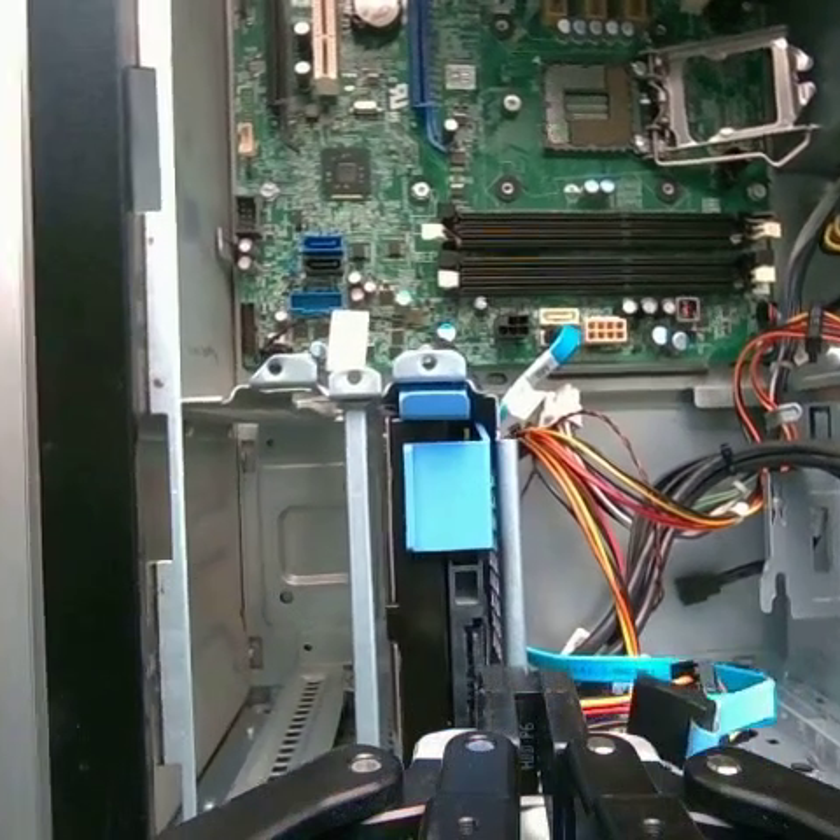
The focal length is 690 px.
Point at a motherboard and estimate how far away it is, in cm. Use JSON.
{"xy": [450, 175], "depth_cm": 30.9}
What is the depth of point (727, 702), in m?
0.140
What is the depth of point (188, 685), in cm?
15.0
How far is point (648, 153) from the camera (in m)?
0.316
